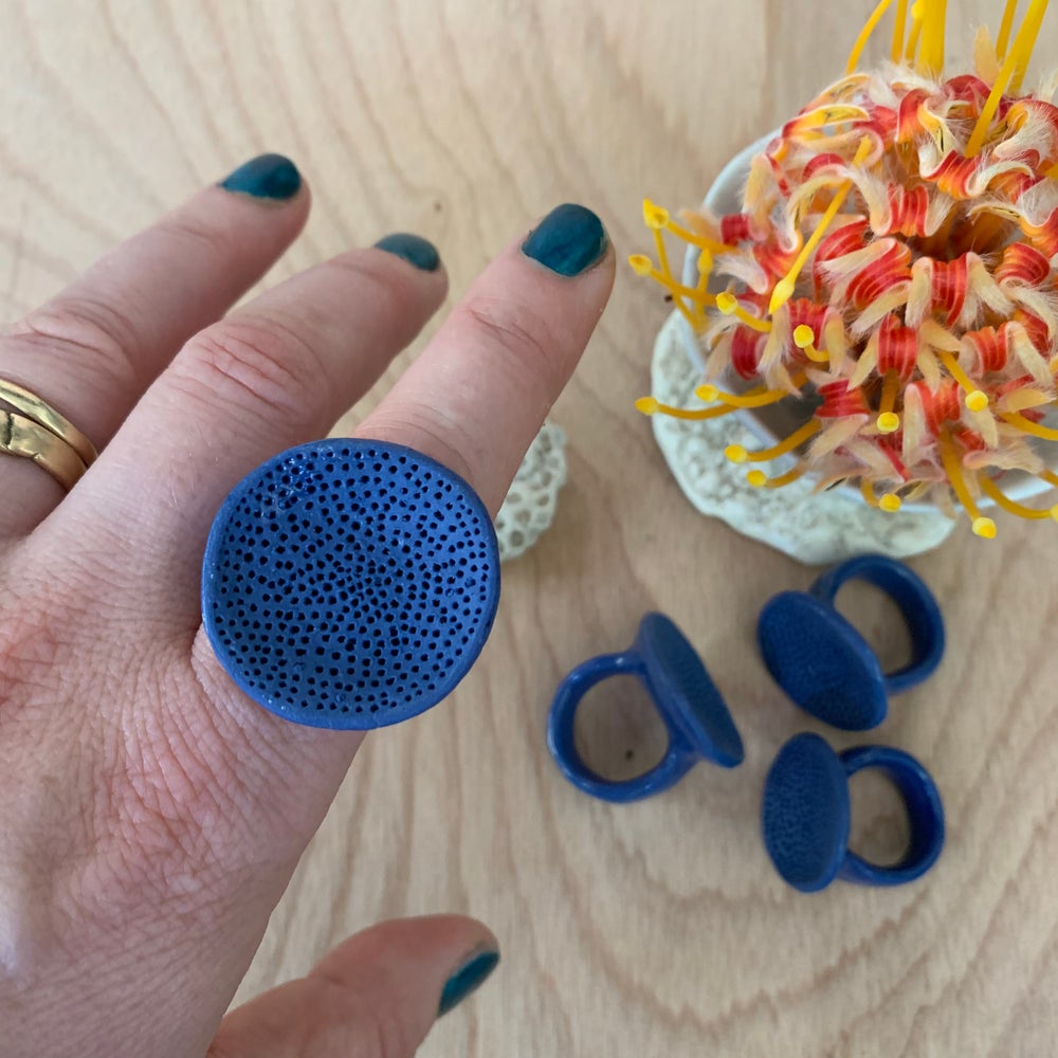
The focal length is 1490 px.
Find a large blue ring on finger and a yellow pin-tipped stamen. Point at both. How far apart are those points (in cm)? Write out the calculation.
Large blue ring on finger: at (350, 583), depth: about 19.7 cm
Yellow pin-tipped stamen: at (817, 236), depth: about 20.9 cm
Gap in the image plane: about 8.0 cm
Depth gap = 20.9 - 19.7 = 1.2 cm
Total distance = sqrt(gap in the image plane^2 + depth gap^2) = sqrt(8.0^2 + 1.2^2) = 8.1 cm
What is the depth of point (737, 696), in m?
0.275
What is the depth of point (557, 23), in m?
0.304
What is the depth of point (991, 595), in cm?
27.9
